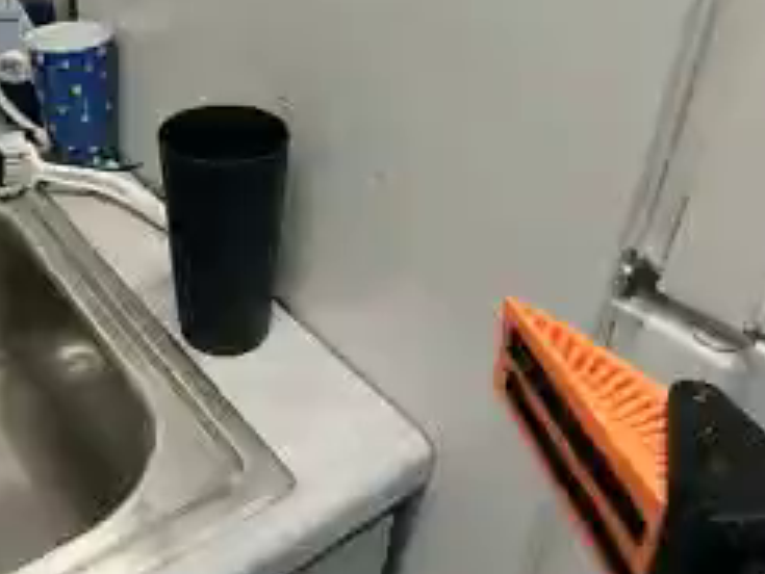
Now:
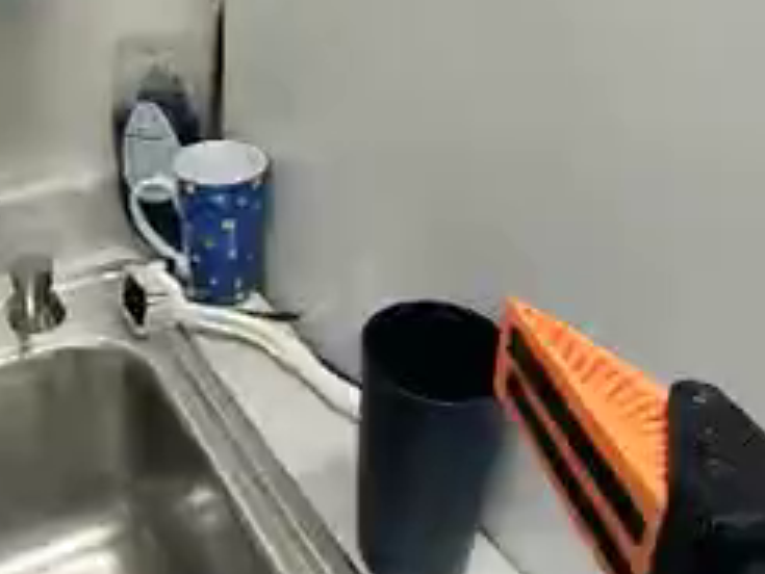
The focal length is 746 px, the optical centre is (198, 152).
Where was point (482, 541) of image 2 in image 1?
[277, 308]
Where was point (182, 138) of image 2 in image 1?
[35, 19]
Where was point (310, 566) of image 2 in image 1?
[138, 344]
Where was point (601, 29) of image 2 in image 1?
out of view
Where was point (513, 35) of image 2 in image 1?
out of view
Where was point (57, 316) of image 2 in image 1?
out of view
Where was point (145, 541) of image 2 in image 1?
[16, 381]
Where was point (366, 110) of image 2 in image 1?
out of view
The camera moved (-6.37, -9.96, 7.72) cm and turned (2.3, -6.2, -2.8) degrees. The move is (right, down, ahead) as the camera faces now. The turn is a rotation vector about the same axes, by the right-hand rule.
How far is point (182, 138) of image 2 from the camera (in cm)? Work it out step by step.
Match in image 1: (35, 19)
Lens distortion: small
With the camera's turn undone = (35, 19) rotated by (-2.3, 6.2, 2.8) degrees = (124, 46)
Disparity in y = 46 − 138 = -92 px
Pixels from centre = 46 − 152 = -106 px
Depth = (focal length × move down − pixels from centre × move ahead) ÷ disparity = (746 × (-9.96) − (-106) × 7.72) ÷ (-92) = (-7430.16 − (-818.32)) ÷ (-92) = -6611.84 ÷ (-92) = 71.9 cm
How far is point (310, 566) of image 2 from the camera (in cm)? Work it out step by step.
Match in image 1: (138, 344)
Lens distortion: small
With the camera's turn undone = (138, 344) rotated by (-2.3, 6.2, 2.8) degrees = (209, 374)
Disparity in y = 374 − 566 = -192 px
Pixels from centre = 374 − 152 = 222 px
Depth = (focal length × move down − pixels from centre × move ahead) ÷ disparity = (746 × (-9.96) − 222 × 7.72) ÷ (-192) = (-7430.16 − 1713.84) ÷ (-192) = -9144 ÷ (-192) = 47.6 cm
